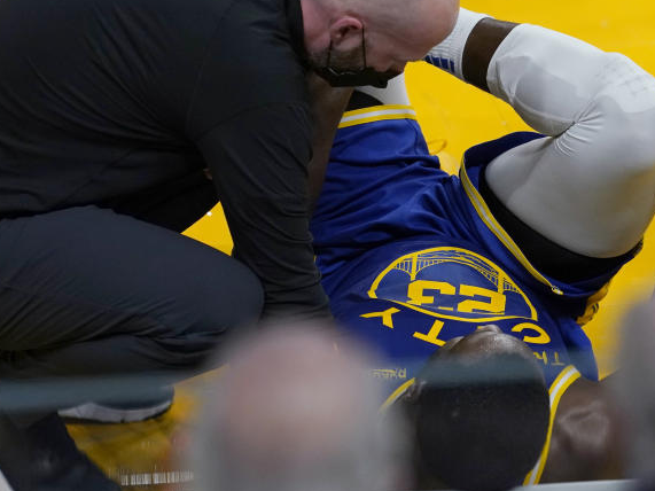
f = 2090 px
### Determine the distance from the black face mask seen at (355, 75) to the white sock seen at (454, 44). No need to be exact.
0.4 m

